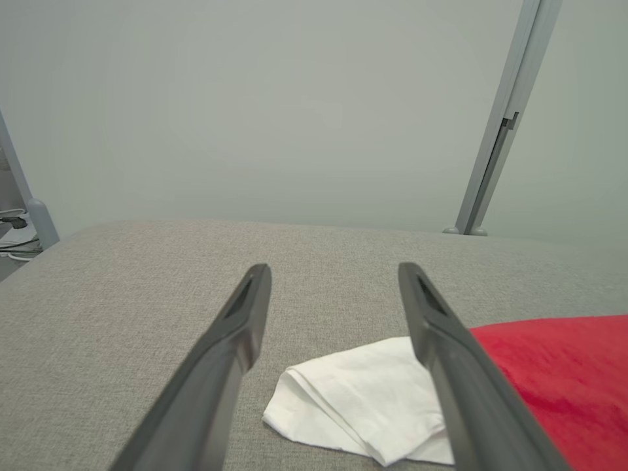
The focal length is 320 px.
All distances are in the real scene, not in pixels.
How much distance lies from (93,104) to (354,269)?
0.65m

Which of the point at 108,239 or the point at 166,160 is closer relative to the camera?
the point at 108,239

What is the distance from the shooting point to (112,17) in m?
0.59

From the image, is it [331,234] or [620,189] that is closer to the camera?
[331,234]

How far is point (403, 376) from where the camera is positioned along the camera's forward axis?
0.19 meters

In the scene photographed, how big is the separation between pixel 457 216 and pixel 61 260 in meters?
0.72

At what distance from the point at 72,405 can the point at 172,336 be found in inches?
2.84

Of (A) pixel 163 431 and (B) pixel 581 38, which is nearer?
(A) pixel 163 431

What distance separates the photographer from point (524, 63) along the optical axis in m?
0.58

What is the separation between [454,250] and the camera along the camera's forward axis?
39.1 centimetres

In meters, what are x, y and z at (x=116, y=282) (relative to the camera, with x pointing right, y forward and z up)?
(-0.190, 0.320, -0.046)

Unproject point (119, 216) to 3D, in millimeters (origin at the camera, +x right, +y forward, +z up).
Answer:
(-453, 782, 43)

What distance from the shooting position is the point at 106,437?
0.19m

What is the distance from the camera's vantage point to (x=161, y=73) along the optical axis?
0.63 m

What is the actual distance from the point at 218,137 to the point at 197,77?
0.371 feet

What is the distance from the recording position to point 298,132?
2.181 feet

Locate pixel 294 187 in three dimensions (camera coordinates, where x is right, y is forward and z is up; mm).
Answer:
(-42, 722, 106)

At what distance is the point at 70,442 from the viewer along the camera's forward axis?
186 millimetres

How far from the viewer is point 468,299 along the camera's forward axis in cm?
29.9

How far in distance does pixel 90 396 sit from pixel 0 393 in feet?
0.21

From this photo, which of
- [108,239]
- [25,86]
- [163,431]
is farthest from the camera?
[25,86]

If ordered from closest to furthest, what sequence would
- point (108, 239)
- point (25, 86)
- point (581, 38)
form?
point (108, 239)
point (581, 38)
point (25, 86)

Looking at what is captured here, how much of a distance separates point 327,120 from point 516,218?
50.4 cm
